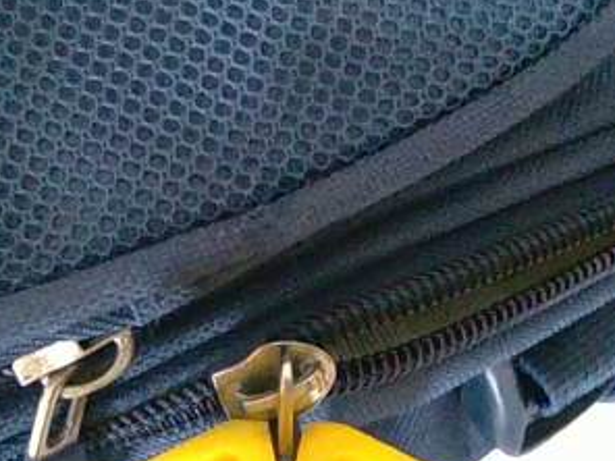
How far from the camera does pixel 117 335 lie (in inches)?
4.30

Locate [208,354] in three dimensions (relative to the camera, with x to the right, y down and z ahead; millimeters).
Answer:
(-14, 18, 117)

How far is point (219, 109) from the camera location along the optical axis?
119 millimetres

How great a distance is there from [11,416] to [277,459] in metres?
0.04

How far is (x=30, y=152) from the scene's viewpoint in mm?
111

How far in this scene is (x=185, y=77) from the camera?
0.390 ft

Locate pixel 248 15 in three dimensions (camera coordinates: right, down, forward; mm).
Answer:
(-9, -32, 121)

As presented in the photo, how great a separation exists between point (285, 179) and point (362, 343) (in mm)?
26

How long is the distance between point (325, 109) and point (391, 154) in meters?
0.01

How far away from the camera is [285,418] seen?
3.62 inches

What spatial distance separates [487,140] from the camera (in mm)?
126

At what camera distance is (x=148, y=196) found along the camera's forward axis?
115 mm

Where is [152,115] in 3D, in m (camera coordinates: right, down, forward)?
(-0.022, -0.017, 0.117)

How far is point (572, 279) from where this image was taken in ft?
0.42

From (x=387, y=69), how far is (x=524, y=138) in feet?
0.08

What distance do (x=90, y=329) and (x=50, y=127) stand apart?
0.03 m

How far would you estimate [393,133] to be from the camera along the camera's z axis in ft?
0.40
